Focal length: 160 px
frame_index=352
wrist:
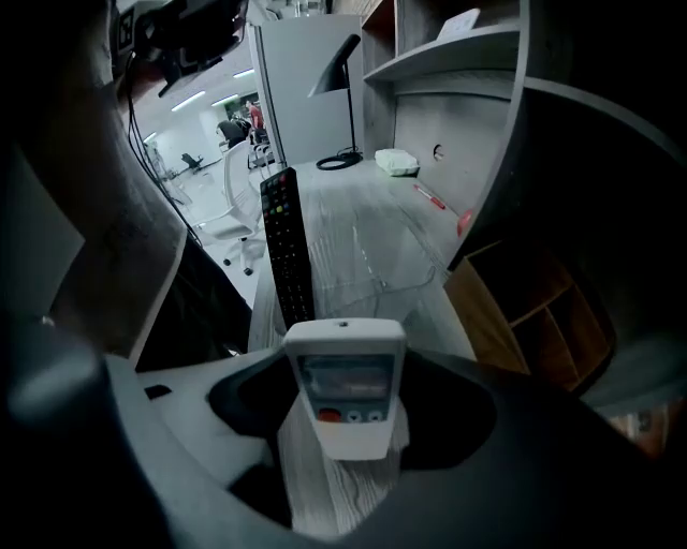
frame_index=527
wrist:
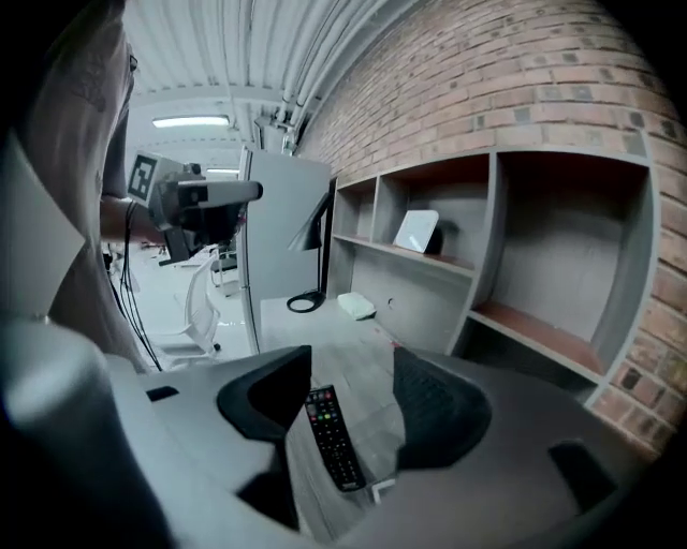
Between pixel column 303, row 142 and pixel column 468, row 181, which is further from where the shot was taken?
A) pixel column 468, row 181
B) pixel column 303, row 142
B) pixel column 303, row 142

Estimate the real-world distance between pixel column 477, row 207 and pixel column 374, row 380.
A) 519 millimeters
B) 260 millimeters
A) 519 millimeters

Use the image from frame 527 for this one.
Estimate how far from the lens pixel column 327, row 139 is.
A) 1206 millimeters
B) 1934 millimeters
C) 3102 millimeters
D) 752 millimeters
A) 1206 millimeters

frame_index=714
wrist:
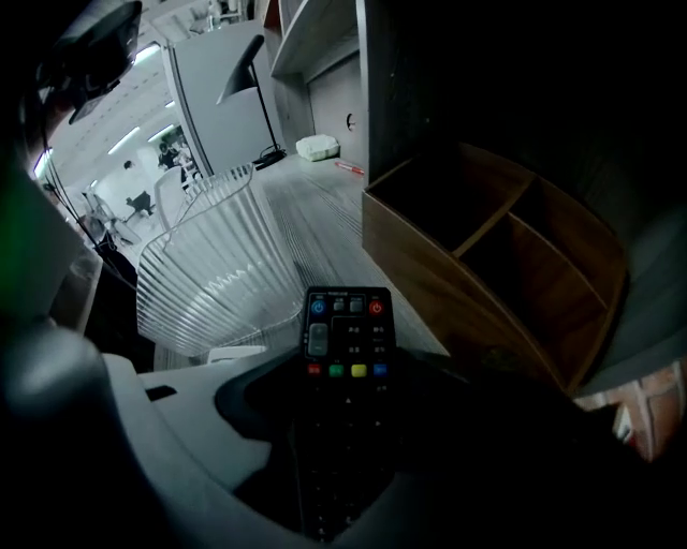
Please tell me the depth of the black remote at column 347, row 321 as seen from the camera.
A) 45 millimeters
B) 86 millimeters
B) 86 millimeters

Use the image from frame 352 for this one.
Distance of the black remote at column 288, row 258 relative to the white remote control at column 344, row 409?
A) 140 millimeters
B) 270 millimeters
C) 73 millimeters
A) 140 millimeters

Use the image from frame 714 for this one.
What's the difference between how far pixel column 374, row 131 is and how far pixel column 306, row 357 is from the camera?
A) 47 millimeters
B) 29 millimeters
A) 47 millimeters

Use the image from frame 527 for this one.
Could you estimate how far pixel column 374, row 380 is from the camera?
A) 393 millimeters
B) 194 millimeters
A) 393 millimeters

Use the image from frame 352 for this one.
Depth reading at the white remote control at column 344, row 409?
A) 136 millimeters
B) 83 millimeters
B) 83 millimeters

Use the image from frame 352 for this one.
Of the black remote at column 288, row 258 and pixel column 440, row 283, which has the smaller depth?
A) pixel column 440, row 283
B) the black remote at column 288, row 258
B) the black remote at column 288, row 258

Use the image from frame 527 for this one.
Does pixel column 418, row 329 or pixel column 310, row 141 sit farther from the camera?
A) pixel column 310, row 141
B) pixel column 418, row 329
A) pixel column 310, row 141

